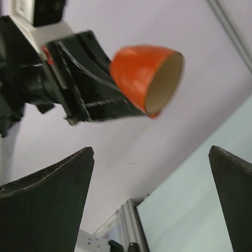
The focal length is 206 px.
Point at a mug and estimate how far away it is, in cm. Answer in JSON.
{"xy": [142, 76], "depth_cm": 17.4}
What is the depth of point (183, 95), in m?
0.76
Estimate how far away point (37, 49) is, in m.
0.23
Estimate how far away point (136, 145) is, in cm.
78.4
